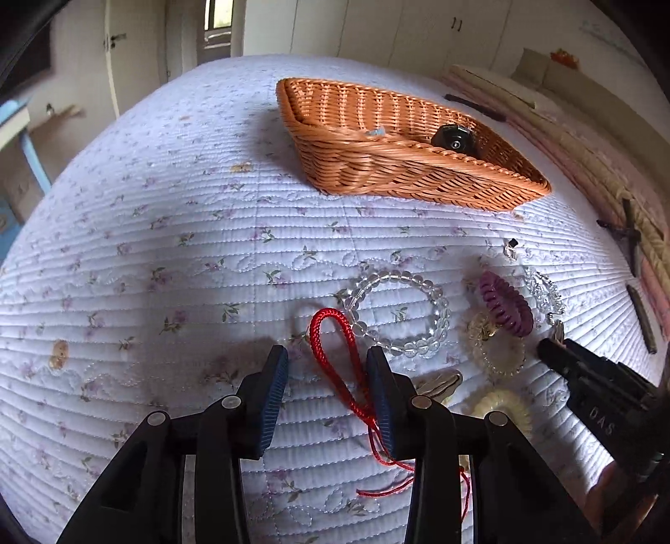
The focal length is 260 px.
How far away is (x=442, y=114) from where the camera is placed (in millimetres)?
278

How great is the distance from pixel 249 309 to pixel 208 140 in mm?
226

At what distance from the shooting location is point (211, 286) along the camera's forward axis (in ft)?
0.451

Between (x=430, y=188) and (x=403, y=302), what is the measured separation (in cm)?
11.5

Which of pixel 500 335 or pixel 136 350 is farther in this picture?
pixel 500 335

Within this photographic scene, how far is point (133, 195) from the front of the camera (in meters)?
0.174

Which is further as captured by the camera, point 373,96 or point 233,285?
point 373,96

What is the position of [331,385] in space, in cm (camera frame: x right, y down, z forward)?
(0.1, 4.7, 11.7)

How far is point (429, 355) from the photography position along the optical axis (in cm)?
13.3

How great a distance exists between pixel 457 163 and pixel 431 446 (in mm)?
171

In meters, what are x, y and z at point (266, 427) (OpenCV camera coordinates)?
(-0.020, 0.044, 0.070)

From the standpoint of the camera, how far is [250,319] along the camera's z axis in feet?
0.429

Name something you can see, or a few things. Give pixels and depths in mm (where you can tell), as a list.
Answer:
- orange wicker basket (377, 168): 164 mm
- purple spiral hair tie (505, 304)
- clear bead bracelet (394, 274)
- red cord (335, 339)
- pale spiral tie (503, 408)

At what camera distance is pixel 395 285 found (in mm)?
157

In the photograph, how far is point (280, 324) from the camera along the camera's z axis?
0.132 metres

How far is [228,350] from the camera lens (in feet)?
0.392

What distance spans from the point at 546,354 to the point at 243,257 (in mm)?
226

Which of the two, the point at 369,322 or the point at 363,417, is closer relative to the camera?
the point at 363,417
